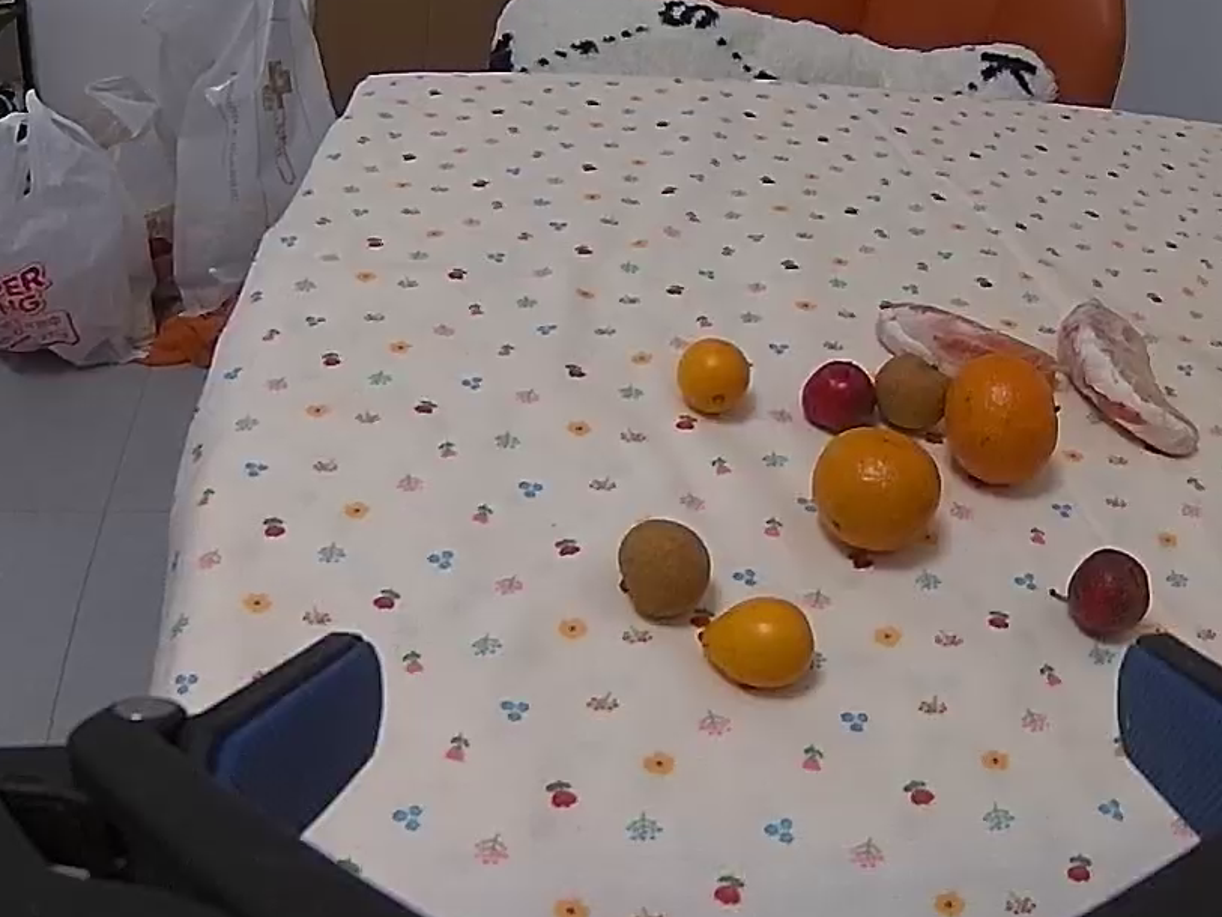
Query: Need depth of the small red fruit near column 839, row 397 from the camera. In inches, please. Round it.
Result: 15in
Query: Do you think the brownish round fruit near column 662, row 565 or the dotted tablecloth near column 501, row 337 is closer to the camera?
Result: the brownish round fruit
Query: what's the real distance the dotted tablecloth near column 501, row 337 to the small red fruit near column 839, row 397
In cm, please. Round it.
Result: 13cm
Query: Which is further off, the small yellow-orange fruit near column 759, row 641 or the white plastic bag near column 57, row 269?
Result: the white plastic bag
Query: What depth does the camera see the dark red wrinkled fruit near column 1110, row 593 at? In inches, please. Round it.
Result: 13in
